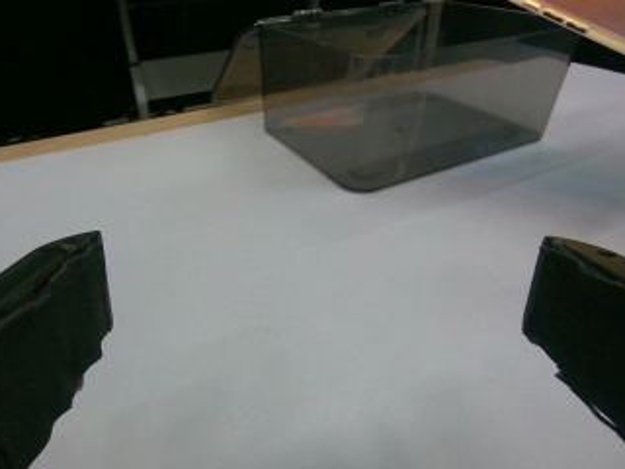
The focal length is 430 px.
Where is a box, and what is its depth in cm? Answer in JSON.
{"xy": [411, 96], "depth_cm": 28.8}
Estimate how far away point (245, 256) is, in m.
0.263
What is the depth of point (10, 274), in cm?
7.3
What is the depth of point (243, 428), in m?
0.172
